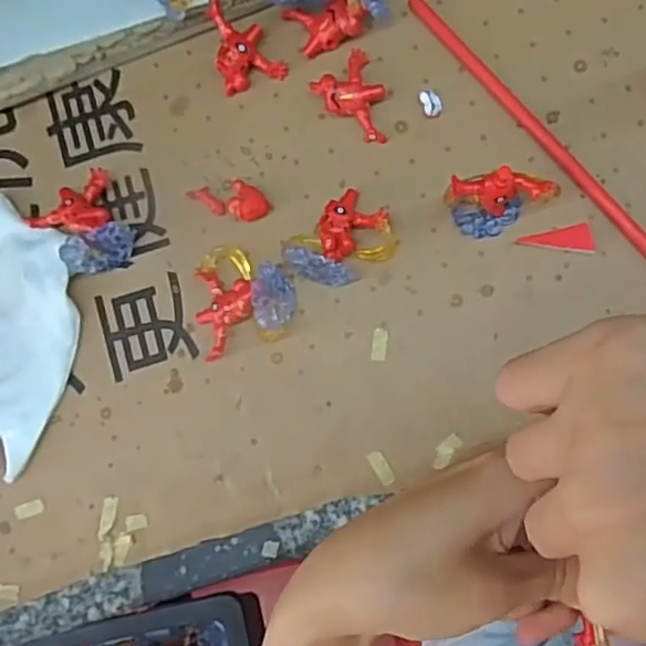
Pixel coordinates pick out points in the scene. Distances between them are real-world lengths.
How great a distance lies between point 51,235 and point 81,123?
2.67 inches

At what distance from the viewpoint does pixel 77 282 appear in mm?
398

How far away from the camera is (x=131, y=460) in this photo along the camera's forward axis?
15.21 inches

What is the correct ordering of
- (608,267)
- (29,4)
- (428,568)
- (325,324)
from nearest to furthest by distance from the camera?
1. (428,568)
2. (608,267)
3. (325,324)
4. (29,4)

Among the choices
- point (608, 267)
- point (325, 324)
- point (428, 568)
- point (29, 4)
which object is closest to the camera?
point (428, 568)

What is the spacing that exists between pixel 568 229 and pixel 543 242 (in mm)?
14

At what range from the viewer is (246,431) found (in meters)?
0.370

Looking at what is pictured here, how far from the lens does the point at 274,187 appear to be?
1.252 ft

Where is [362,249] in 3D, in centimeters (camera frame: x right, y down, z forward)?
(2.3, -3.8, 36.0)

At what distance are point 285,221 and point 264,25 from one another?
0.362ft

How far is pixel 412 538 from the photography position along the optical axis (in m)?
0.233

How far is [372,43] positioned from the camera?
1.230ft

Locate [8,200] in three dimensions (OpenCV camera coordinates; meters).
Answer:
(-0.170, -0.067, 0.413)

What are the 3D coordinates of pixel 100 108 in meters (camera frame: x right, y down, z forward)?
(-0.122, -0.120, 0.412)

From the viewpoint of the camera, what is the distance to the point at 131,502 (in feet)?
1.263

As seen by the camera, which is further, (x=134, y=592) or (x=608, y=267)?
(x=134, y=592)

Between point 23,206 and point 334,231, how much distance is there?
0.183 metres

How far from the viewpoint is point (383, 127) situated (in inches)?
14.54

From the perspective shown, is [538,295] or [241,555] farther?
[241,555]

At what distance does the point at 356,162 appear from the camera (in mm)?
372

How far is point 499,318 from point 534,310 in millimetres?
19

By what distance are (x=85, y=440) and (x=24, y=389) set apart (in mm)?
44

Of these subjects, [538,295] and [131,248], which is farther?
[131,248]
